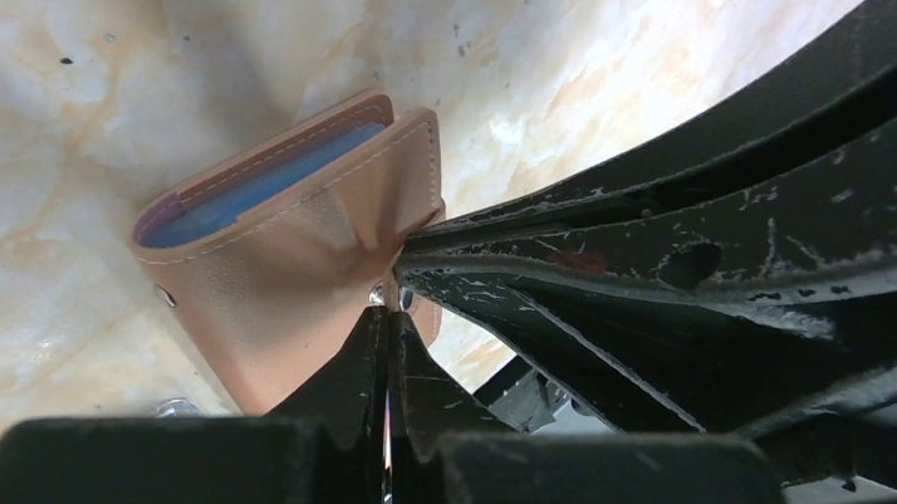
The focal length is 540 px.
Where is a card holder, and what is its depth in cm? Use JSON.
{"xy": [284, 280], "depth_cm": 12.4}
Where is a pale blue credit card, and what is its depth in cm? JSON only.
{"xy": [259, 186], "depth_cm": 12.2}
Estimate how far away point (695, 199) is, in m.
0.094
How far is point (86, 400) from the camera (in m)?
0.144
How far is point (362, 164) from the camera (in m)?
0.120
